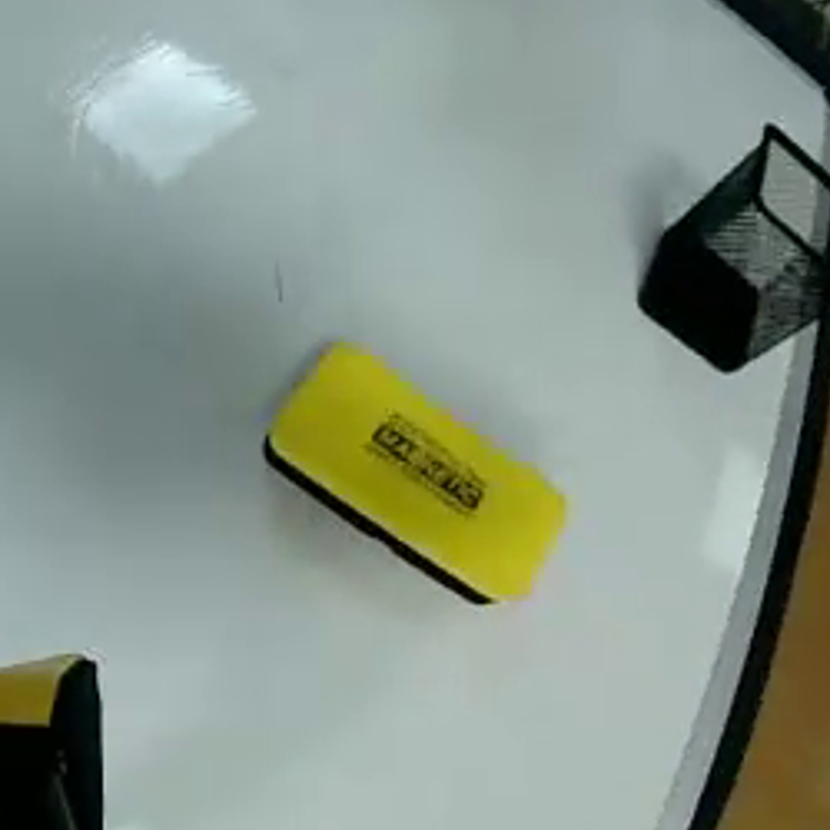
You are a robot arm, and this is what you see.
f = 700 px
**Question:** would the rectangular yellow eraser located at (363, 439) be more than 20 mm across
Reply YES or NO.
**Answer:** YES

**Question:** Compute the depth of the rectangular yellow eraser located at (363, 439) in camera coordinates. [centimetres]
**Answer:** About 24.2 cm from the camera.

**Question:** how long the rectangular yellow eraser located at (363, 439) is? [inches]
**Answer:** Best guess, 4.3 in.

